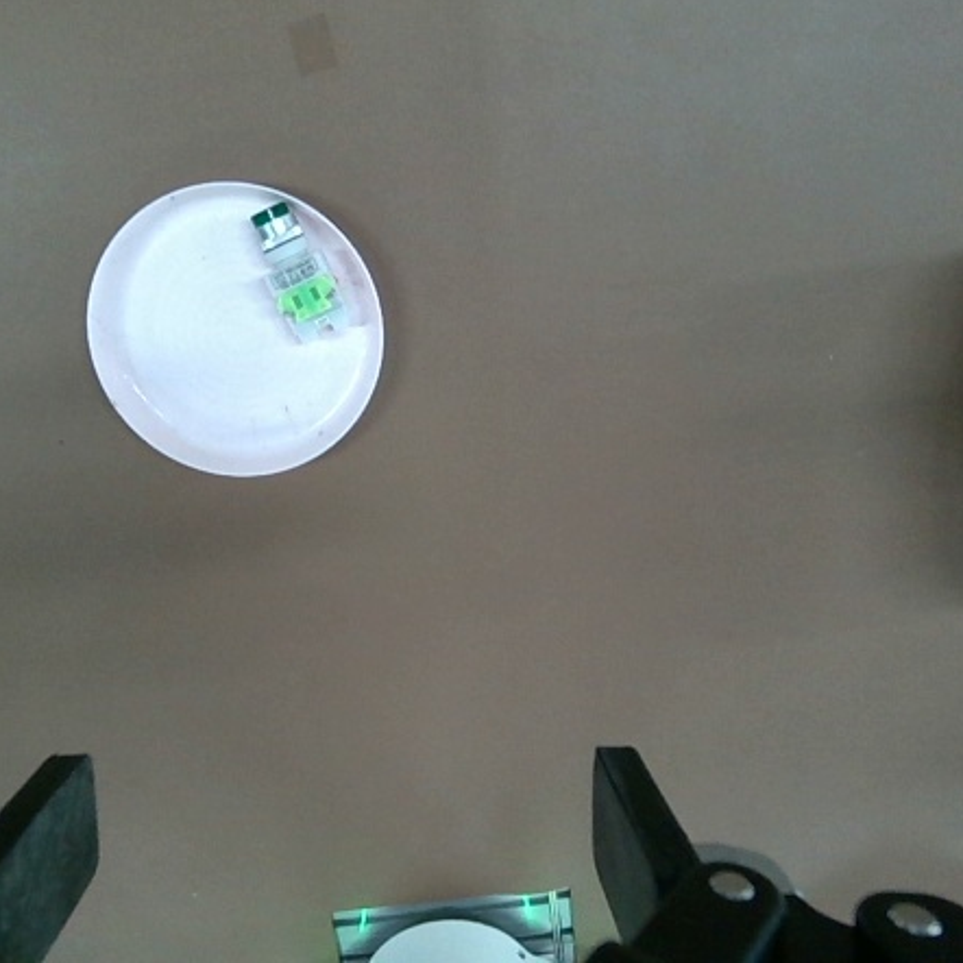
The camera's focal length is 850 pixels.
From the wrist camera's point of view, how high or low is the white plate seen at (166,362) relative to the gripper's aim? Measure in inches.
up 3 inches
lateral delta fingertips to the white plate seen at (166,362)
Measure in inches.
left 6 inches
